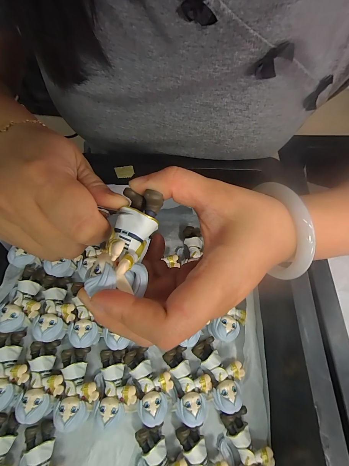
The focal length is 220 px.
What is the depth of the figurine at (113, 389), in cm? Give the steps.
Opposite edges: (107, 349), (105, 428)
True span ≈ 7.3 cm
Span in pixels = √((107 − 105)² + (428 − 349)²) = 79 px
Distance from the camera = focal length × true span ÷ span in pixels = 220 × 7.3 ÷ 79 = 20.3 cm
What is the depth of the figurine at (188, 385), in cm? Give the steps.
Opposite edges: (179, 346), (199, 428)
True span ≈ 8.0 cm
Span in pixels = √((199 − 179)² + (428 − 346)²) = 84 px
Distance from the camera = focal length × true span ÷ span in pixels = 220 × 8.0 ÷ 84 = 21.0 cm
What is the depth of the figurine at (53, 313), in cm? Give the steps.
Opposite edges: (65, 278), (45, 343)
True span ≈ 6.9 cm
Span in pixels = √((65 − 45)² + (343 − 278)²) = 68 px
Distance from the camera = focal length × true span ÷ span in pixels = 220 × 6.9 ÷ 68 = 22.3 cm
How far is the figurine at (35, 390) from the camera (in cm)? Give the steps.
Opposite edges: (49, 342), (29, 425)
True span ≈ 7.8 cm
Span in pixels = √((49 − 29)² + (425 − 342)²) = 85 px
Distance from the camera = focal length × true span ÷ span in pixels = 220 × 7.8 ÷ 85 = 20.2 cm
